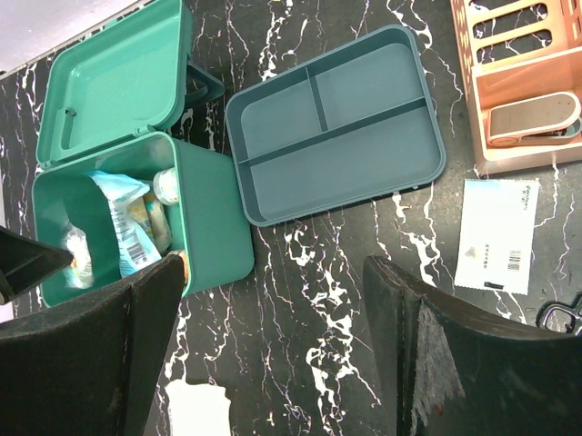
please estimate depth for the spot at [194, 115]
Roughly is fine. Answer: 47 cm
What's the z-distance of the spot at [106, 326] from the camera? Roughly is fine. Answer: 8 cm
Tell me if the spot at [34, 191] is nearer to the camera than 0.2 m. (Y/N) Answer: N
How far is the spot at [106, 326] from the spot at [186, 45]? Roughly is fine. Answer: 35 cm
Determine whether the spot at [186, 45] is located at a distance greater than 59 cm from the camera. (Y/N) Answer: N
